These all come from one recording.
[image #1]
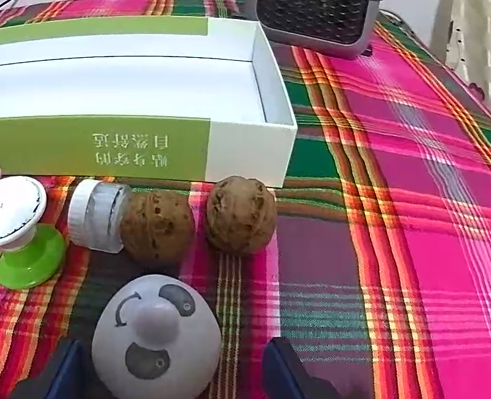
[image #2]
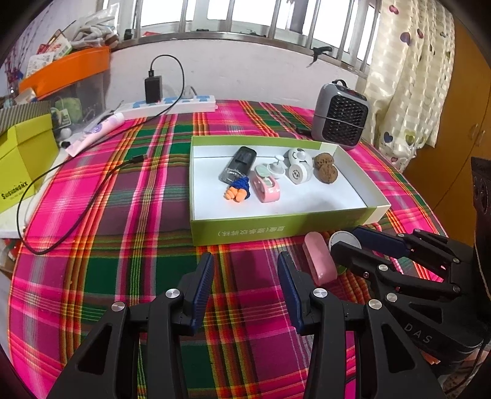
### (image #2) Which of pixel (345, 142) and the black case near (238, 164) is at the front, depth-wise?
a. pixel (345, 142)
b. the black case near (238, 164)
b. the black case near (238, 164)

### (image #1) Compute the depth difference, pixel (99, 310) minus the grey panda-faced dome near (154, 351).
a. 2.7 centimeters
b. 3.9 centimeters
a. 2.7 centimeters

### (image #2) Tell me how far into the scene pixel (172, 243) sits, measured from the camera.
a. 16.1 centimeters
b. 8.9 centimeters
a. 16.1 centimeters

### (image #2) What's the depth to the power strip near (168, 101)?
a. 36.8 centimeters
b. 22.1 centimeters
a. 36.8 centimeters

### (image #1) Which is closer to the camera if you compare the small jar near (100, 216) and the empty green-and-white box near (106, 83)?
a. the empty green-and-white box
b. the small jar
b. the small jar

